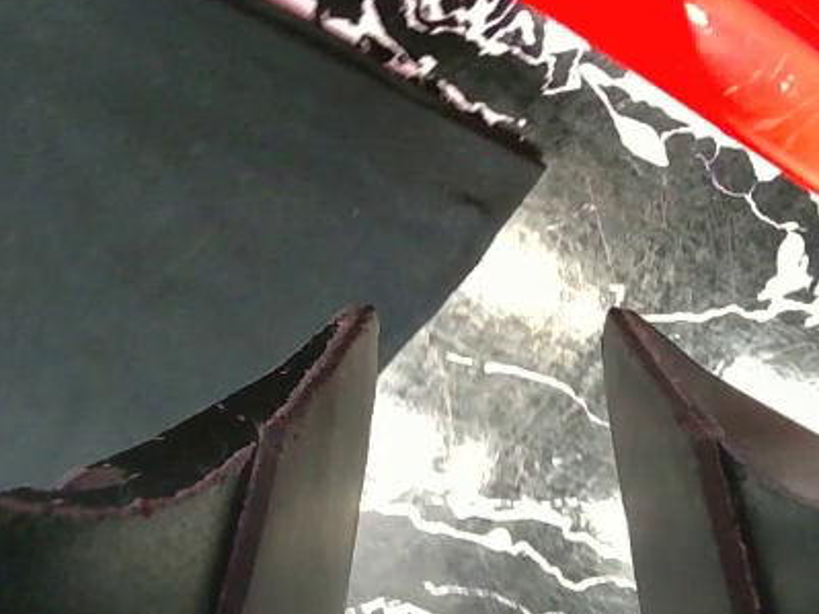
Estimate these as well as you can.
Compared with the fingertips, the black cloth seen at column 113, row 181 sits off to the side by 7.9 cm left.
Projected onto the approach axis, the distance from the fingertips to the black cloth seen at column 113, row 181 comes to 3.5 cm.
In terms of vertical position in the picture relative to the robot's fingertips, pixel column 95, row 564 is further down.
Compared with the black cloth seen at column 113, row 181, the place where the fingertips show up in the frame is lower.
